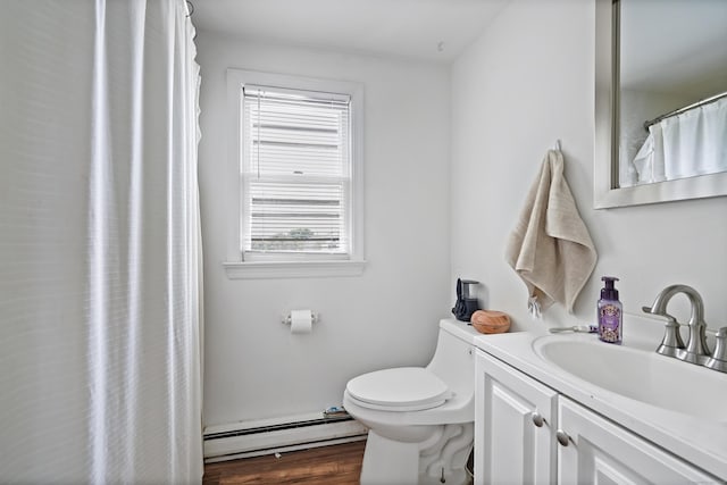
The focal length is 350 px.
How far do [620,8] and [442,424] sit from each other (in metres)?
1.64

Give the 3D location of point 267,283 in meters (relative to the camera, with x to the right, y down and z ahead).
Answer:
(-0.53, 0.23, 1.91)

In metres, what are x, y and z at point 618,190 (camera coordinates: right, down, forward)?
(0.80, -0.16, 1.08)

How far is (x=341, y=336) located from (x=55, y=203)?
1620mm

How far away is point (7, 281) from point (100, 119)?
35 centimetres

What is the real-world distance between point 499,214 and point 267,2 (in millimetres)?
1480

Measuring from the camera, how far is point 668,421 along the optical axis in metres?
0.60

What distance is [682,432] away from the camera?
57 centimetres

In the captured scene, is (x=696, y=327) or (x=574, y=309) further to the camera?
(x=574, y=309)

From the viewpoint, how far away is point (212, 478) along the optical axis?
166cm

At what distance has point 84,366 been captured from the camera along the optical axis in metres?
0.59

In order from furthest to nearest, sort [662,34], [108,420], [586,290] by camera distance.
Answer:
1. [586,290]
2. [662,34]
3. [108,420]

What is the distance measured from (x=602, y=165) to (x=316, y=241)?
139 centimetres

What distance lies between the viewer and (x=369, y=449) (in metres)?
1.54

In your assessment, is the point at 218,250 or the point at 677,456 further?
the point at 218,250

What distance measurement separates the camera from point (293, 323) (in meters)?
1.85

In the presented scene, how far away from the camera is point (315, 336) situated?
1.97m

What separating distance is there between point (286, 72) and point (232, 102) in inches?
13.7

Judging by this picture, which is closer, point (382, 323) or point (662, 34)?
point (662, 34)

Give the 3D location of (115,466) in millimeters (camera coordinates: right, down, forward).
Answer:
(-495, 446, 689)

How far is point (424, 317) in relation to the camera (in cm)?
212

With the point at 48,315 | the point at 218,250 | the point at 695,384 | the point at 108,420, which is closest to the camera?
the point at 48,315

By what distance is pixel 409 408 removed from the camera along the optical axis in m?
1.44
